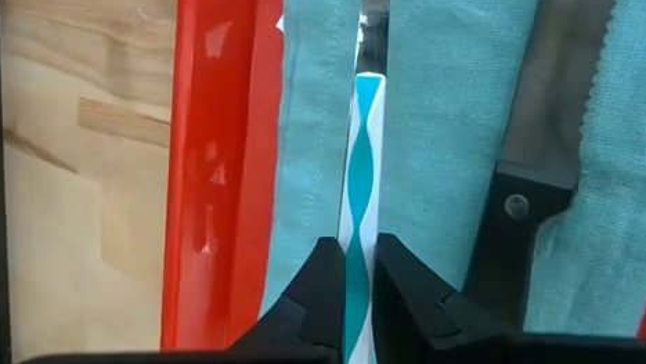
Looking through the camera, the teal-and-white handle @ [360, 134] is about 99 millimetres away.
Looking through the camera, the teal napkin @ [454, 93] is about 128 millimetres away.
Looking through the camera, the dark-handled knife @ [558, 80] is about 116 millimetres away.
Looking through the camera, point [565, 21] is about 113 millimetres away.
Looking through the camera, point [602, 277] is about 120 millimetres away.
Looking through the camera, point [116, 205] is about 233 millimetres away.
